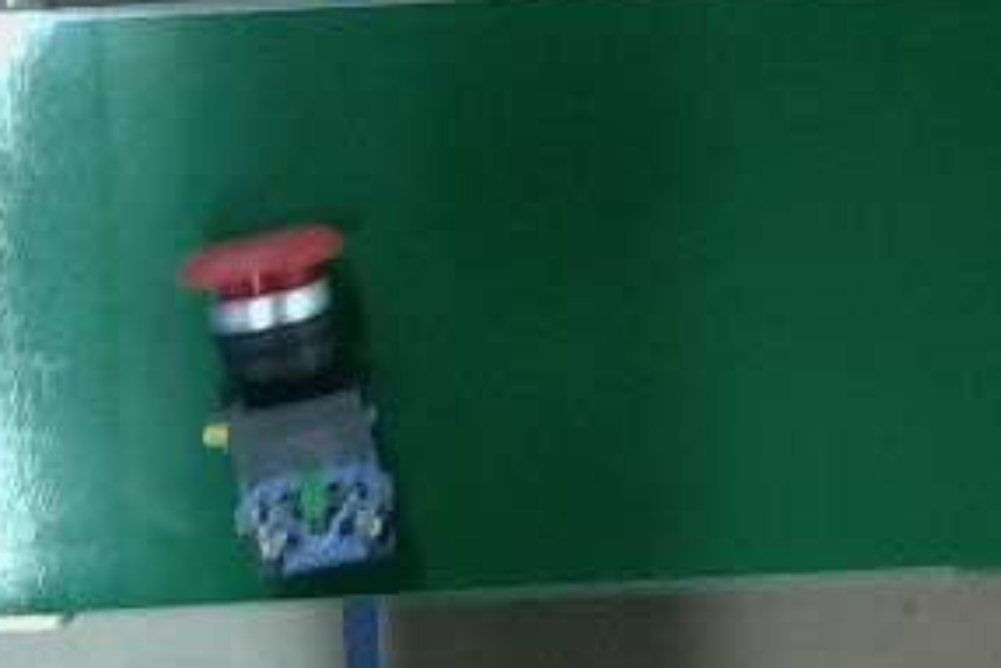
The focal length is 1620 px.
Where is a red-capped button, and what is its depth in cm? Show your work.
Pixel: (260, 264)
Endpoints: (180, 280), (341, 248)
Span in pixels = √((341 - 180)² + (280 - 248)²) = 164 px
True span ≈ 4.0 cm
Distance = focal length × true span / span in pixels = 1620 × 4.0 / 164 = 39.5 cm
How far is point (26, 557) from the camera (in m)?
0.404
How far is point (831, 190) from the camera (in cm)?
39.2
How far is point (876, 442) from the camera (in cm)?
40.0
